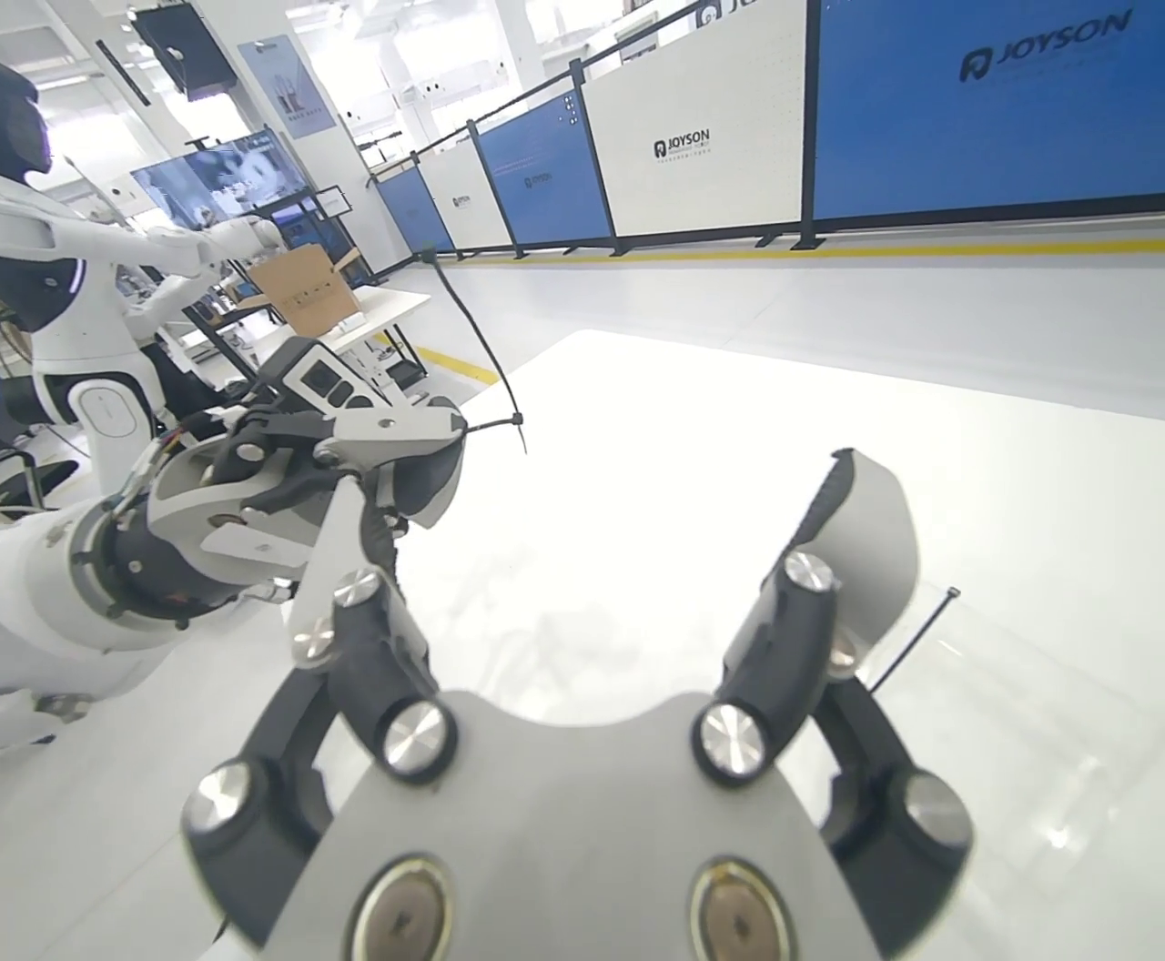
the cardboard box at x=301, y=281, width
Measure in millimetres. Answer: About 235mm across.
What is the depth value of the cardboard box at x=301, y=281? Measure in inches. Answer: Approximately 54.1in.
